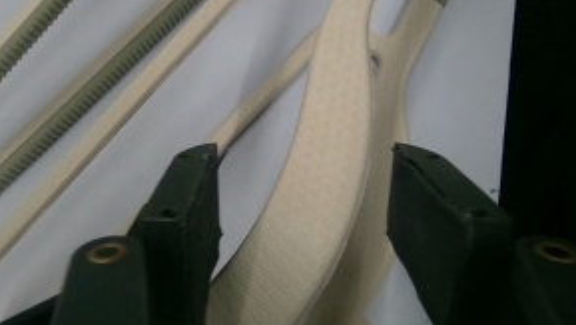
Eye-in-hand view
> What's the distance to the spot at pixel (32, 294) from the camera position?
13.3 cm
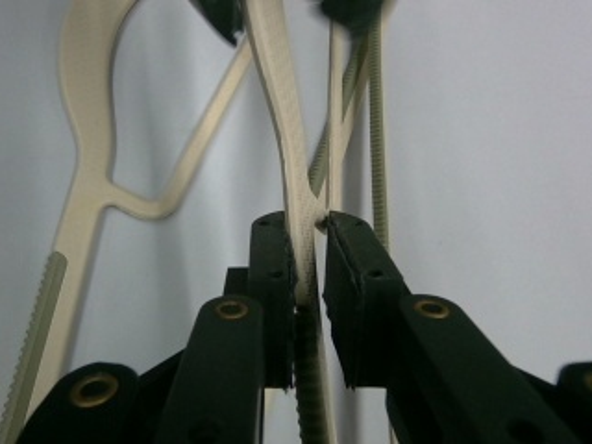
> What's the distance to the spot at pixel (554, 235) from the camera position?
24.1 cm
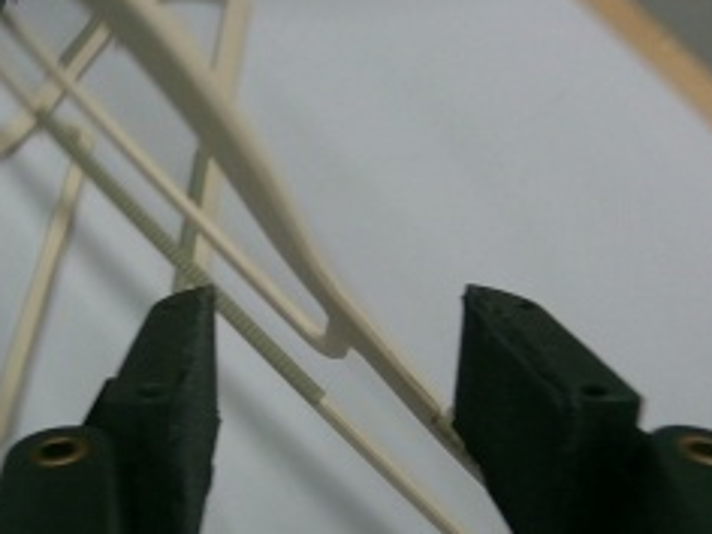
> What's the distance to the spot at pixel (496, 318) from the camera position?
9.7 cm
